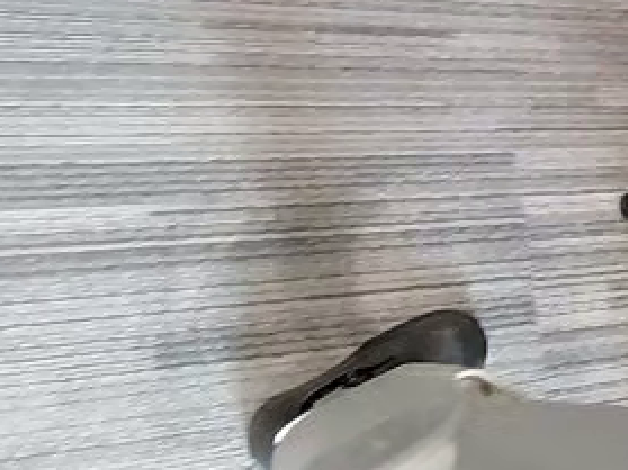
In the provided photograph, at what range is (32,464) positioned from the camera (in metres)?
0.544

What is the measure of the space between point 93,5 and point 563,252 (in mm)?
436

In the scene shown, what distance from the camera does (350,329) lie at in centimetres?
57.1

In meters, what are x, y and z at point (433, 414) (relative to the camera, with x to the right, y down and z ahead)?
(0.049, 0.073, 0.293)

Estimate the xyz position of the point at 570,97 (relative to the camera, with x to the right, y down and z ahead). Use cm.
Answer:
(23.9, -12.8, 62.1)

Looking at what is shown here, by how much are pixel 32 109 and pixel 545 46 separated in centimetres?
42.9

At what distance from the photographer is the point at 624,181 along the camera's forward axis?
0.616 metres

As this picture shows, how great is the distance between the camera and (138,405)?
1.810 feet

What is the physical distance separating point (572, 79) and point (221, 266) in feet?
1.168

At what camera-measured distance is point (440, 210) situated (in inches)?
23.26

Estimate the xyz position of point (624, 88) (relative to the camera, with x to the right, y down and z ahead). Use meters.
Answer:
(0.298, -0.140, 0.629)

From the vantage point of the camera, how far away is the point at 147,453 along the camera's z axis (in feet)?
1.803

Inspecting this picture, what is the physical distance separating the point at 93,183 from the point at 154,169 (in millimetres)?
42

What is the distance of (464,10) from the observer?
2.034ft

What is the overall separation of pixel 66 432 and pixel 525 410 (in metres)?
0.420

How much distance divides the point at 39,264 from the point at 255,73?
208mm

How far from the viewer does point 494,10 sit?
624 mm

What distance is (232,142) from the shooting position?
1.905 feet
